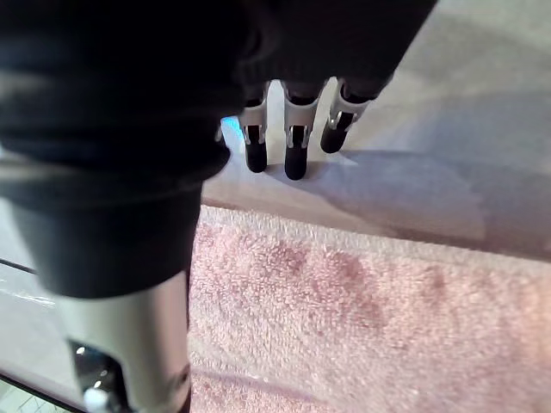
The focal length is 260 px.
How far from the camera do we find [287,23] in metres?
0.06

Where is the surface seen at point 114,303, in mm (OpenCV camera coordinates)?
(-36, 20, 62)

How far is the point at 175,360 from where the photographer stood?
73 millimetres

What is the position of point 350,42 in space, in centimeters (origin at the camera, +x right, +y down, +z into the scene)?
(2.1, -4.3, 6.5)

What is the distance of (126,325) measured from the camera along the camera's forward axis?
64 mm

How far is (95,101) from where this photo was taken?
1.78 inches

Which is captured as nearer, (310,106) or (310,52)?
(310,52)

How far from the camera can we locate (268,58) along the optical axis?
0.207 feet

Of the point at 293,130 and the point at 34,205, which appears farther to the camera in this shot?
the point at 293,130

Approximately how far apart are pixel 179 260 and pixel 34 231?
0.03m

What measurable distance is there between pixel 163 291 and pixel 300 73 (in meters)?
0.07

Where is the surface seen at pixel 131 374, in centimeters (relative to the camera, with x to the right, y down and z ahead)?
(-3.5, 4.0, 6.7)

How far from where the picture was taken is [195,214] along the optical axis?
0.07 meters

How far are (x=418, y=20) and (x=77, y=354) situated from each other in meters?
0.12

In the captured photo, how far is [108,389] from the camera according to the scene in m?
0.07

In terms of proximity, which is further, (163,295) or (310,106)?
(310,106)

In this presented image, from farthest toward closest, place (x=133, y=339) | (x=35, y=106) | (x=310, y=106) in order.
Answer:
(x=310, y=106) > (x=133, y=339) > (x=35, y=106)

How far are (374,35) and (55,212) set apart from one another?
82 mm

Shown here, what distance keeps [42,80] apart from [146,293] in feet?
0.15

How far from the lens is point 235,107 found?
0.06 meters

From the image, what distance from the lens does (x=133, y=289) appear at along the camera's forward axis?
62mm

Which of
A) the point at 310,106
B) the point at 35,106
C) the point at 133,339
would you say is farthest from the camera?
the point at 310,106
